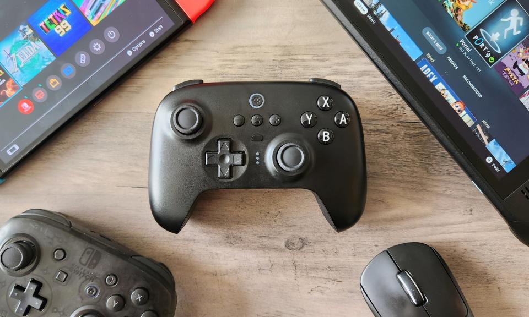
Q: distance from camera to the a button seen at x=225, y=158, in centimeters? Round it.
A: 36
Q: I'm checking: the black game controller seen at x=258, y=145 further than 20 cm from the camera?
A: yes
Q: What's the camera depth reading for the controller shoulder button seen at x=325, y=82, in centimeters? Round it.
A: 37
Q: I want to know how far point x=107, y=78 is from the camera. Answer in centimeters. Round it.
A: 39
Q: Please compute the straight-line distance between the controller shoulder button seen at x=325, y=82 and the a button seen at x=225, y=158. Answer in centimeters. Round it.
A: 9
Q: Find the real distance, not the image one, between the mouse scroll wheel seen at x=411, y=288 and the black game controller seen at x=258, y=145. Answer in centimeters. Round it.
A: 14
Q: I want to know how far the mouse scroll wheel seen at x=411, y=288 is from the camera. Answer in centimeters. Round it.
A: 36
